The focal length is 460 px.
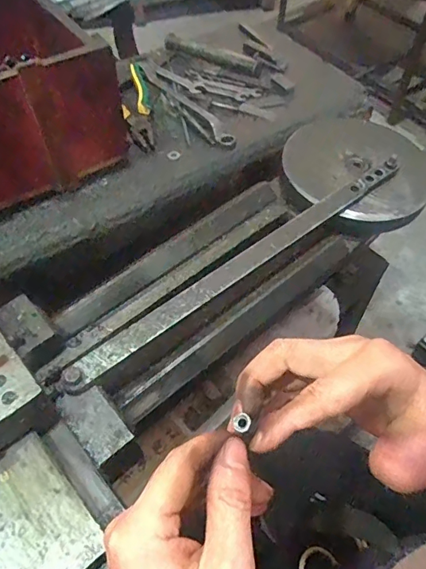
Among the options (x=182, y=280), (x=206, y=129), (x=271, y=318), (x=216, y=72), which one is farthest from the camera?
(x=216, y=72)

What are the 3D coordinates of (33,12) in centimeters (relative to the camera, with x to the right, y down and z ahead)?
(-25.7, -38.8, 66.5)

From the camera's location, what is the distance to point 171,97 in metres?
0.71

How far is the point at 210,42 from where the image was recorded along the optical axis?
76.0 centimetres

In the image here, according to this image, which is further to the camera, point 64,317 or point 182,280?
point 182,280

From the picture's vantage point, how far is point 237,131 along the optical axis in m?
0.67

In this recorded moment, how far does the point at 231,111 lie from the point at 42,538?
0.59m

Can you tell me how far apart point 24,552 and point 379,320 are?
4.240ft

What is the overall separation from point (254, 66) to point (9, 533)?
695 mm

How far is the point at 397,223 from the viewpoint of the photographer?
53.3 cm

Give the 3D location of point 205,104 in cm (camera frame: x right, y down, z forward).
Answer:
(-1.2, -27.2, 69.9)

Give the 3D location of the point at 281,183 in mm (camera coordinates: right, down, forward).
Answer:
(88, -129, 586)

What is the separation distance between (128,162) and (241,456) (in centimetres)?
49.6

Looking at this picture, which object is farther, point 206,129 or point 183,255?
point 206,129

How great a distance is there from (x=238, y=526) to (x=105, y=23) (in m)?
0.75

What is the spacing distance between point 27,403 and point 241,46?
0.66 m

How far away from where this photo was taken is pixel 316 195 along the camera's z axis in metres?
0.56

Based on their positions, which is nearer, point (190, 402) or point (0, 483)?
point (0, 483)

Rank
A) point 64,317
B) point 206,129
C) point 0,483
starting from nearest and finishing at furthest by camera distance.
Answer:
point 0,483
point 64,317
point 206,129

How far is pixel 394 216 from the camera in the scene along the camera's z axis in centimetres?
52.9

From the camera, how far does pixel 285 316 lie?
59.6 centimetres

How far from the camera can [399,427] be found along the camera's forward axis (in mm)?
223

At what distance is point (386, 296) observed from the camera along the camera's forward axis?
149.2 centimetres
